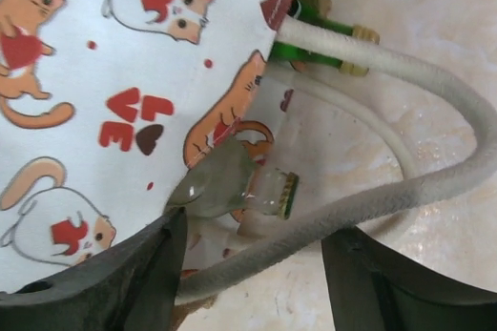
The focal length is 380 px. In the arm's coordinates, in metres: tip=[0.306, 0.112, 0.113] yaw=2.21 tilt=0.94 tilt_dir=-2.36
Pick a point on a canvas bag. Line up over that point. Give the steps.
Canvas bag: pixel (101, 77)
Where the gripper would land: (277, 207)
Offset right in the picture ≈ -0.066 m
Offset up in the picture ≈ 0.058 m
Picture right, in the arm's axes = (cos(yaw), sin(yaw)) = (cos(2.21), sin(2.21)) = (-0.597, 0.803)
Picture up, in the arm's axes = (-sin(yaw), cos(yaw)) = (-0.803, -0.597)
Move = offset right × picture right + offset up × picture up = -0.066 × (-0.597, 0.803) + 0.058 × (-0.803, -0.597) = (-0.007, -0.088) m
Goal = tip + move = (0.306, 0.112) + (-0.007, -0.088) = (0.299, 0.024) m
Length of the move = √((-0.007)² + (-0.088)²) = 0.088 m
Lined up already (within 0.02 m)? 0.088 ≥ 0.02, so no
